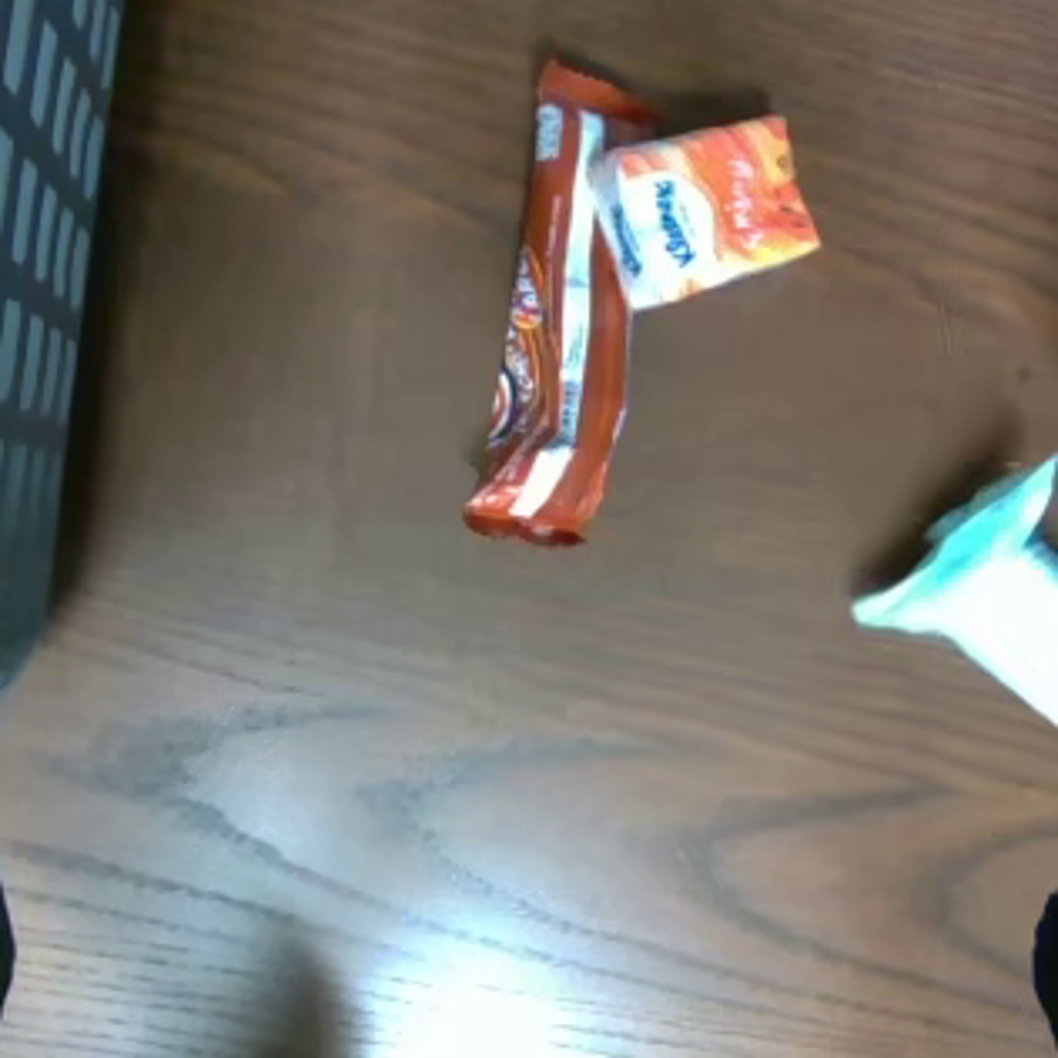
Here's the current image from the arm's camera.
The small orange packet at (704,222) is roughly 50 millimeters across.
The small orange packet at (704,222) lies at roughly 364 millimeters from the camera.
